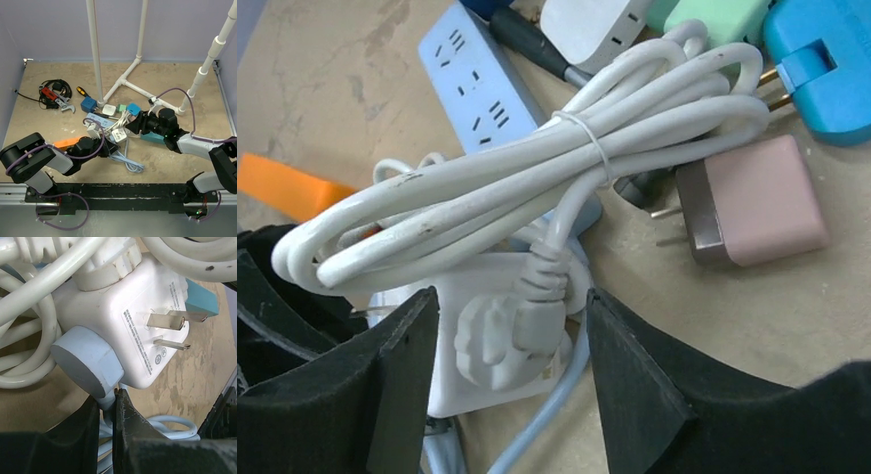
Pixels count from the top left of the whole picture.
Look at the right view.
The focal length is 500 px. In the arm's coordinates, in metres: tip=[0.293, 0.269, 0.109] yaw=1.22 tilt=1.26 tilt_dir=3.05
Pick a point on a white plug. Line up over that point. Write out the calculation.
White plug: at (525, 320)
Spot straight below the gripper: (558, 305)
Offset right in the picture ~ -0.011 m
Offset up in the picture ~ -0.004 m
Picture right, in the arm's axes = (cos(yaw), sin(yaw)) = (cos(1.22), sin(1.22)) = (0.344, 0.939)
Picture up, in the arm's axes = (-sin(yaw), cos(yaw)) = (-0.939, 0.344)
Move = offset right * picture right + offset up * picture up = -0.011 * (0.344, 0.939) + (-0.004) * (-0.939, 0.344) = (0.000, -0.012) m
New position = tip + move = (0.293, 0.269) + (0.000, -0.012) = (0.293, 0.257) m
Length of the move = sqrt(0.000**2 + (-0.012)**2) = 0.012 m
Lined up before the move (within 0.02 m)? 0.012 < 0.02, so yes
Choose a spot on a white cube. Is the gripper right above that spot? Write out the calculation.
White cube: at (597, 1)
Spot straight below the gripper: (558, 305)
Offset right in the picture ~ 0.003 m
Offset up in the picture ~ 0.154 m
Picture right, in the arm's axes = (cos(yaw), sin(yaw)) = (cos(1.22), sin(1.22)) = (0.344, 0.939)
Picture up, in the arm's axes = (-sin(yaw), cos(yaw)) = (-0.939, 0.344)
Move = offset right * picture right + offset up * picture up = 0.003 * (0.344, 0.939) + 0.154 * (-0.939, 0.344) = (-0.144, 0.056) m
New position = tip + move = (0.293, 0.269) + (-0.144, 0.056) = (0.149, 0.325) m
Length of the move = sqrt((-0.144)**2 + 0.056**2) = 0.155 m
Lined up (within 0.02 m)? 0.155 >= 0.02, so no
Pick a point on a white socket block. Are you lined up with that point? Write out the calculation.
White socket block: at (474, 374)
Spot straight below the gripper: (558, 305)
Offset right in the picture ~ -0.030 m
Offset up in the picture ~ -0.022 m
Picture right, in the arm's axes = (cos(yaw), sin(yaw)) = (cos(1.22), sin(1.22)) = (0.344, 0.939)
Picture up, in the arm's axes = (-sin(yaw), cos(yaw)) = (-0.939, 0.344)
Move = offset right * picture right + offset up * picture up = -0.030 * (0.344, 0.939) + (-0.022) * (-0.939, 0.344) = (0.010, -0.036) m
New position = tip + move = (0.293, 0.269) + (0.010, -0.036) = (0.303, 0.233) m
Length of the move = sqrt(0.010**2 + (-0.036)**2) = 0.037 m
Lined up (within 0.02 m)? 0.037 >= 0.02, so no
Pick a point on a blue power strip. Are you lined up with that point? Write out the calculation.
Blue power strip: at (482, 87)
Spot straight below the gripper: (558, 305)
Offset right in the picture ~ -0.068 m
Offset up in the picture ~ 0.132 m
Picture right, in the arm's axes = (cos(yaw), sin(yaw)) = (cos(1.22), sin(1.22)) = (0.344, 0.939)
Picture up, in the arm's axes = (-sin(yaw), cos(yaw)) = (-0.939, 0.344)
Move = offset right * picture right + offset up * picture up = -0.068 * (0.344, 0.939) + 0.132 * (-0.939, 0.344) = (-0.147, -0.018) m
New position = tip + move = (0.293, 0.269) + (-0.147, -0.018) = (0.146, 0.251) m
Length of the move = sqrt((-0.147)**2 + (-0.018)**2) = 0.148 m
Lined up (within 0.02 m)? 0.148 >= 0.02, so no
